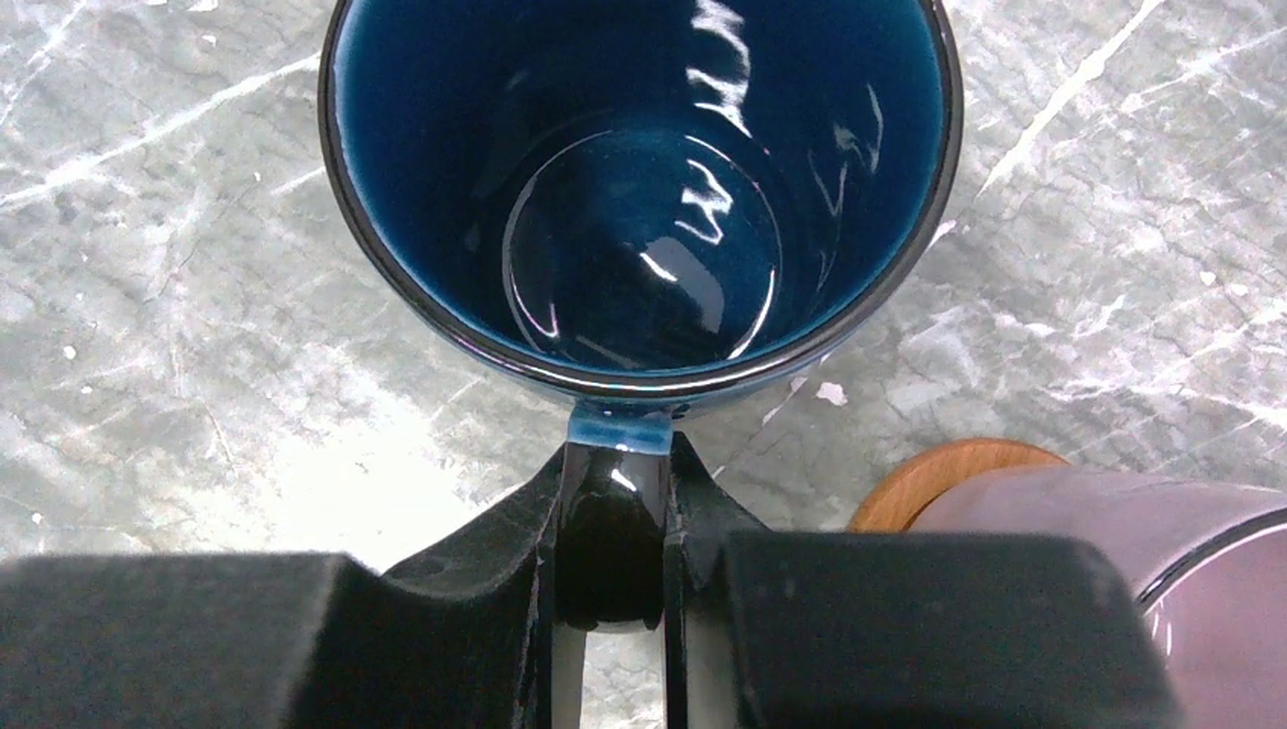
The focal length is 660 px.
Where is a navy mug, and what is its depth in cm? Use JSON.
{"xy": [641, 175], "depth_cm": 16.0}
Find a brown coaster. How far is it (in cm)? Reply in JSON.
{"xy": [962, 459], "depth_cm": 18.5}
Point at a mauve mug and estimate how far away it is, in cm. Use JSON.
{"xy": [1190, 535], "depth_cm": 10.0}
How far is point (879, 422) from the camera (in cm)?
18.9
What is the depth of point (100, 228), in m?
0.177
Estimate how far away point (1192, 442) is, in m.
0.195
